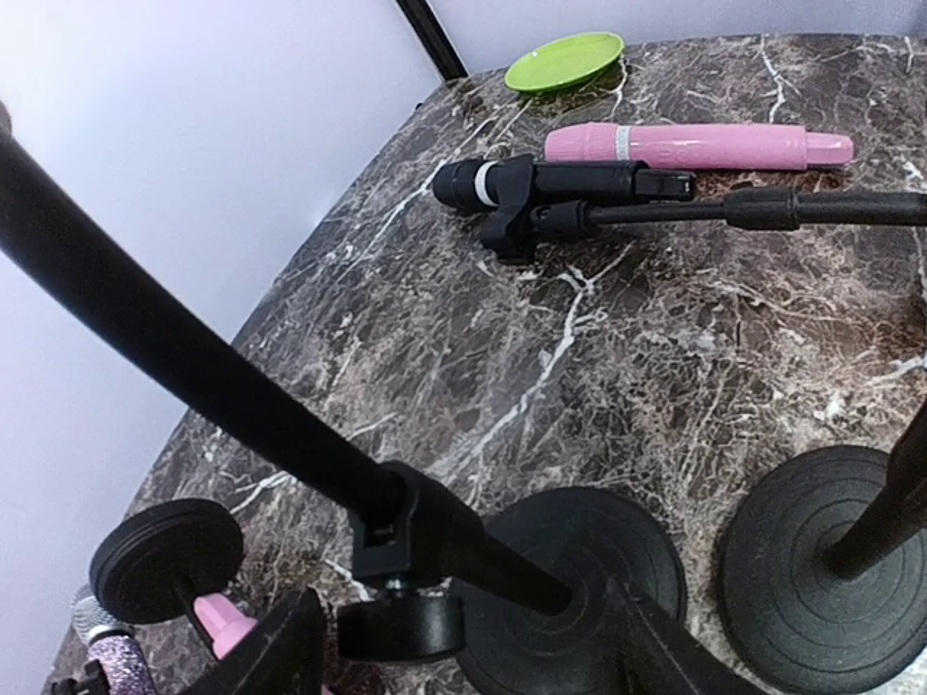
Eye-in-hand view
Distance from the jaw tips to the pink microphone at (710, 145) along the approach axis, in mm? around 266 mm
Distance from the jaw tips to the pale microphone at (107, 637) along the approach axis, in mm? around 72 mm
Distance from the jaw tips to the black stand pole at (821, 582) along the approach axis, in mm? around 28 mm
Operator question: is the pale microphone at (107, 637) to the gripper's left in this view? yes
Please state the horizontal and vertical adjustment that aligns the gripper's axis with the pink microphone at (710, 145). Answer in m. 0.177 m to the right, 0.098 m up
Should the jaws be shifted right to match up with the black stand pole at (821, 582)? yes
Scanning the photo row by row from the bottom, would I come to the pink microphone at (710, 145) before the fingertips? no
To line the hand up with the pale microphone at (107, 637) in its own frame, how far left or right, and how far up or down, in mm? 228 mm to the left, 180 mm down
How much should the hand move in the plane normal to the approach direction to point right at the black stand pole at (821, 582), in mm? 139 mm to the right, 50 mm down
